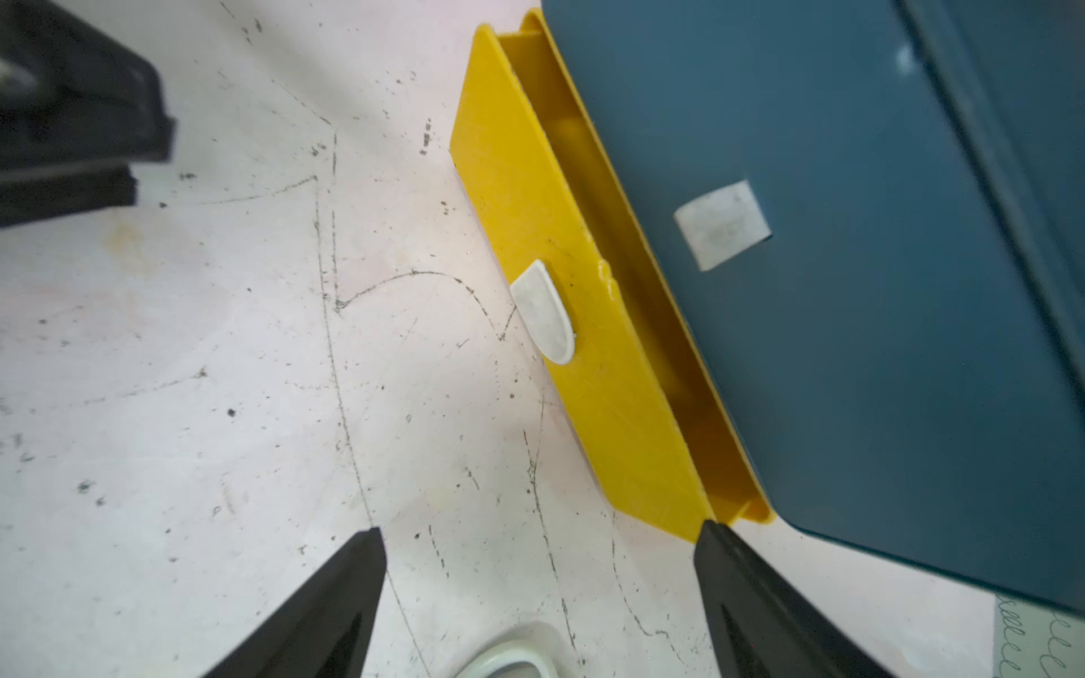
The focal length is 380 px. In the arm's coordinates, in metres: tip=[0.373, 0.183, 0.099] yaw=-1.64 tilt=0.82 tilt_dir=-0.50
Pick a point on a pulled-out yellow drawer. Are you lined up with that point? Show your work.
Pulled-out yellow drawer: at (540, 182)
Going straight down, the gripper lands at: (465, 502)
Gap right in the picture ~ 0.004 m
Gap up in the picture ~ 0.105 m
Picture right, in the arm's axes = (cos(yaw), sin(yaw)) = (cos(-1.64), sin(-1.64)) = (-0.069, -0.998)
Picture up, in the arm's axes = (-sin(yaw), cos(yaw)) = (0.998, -0.069)
Move = gap right * picture right + gap up * picture up = 0.004 * (-0.069, -0.998) + 0.105 * (0.998, -0.069) = (0.105, -0.011) m
New position = tip + move = (0.373, 0.183) + (0.105, -0.011) = (0.478, 0.172) m
Distance to move = sqrt(0.105**2 + (-0.011)**2) = 0.106 m
Lined up (within 0.02 m)? 0.106 >= 0.02, so no
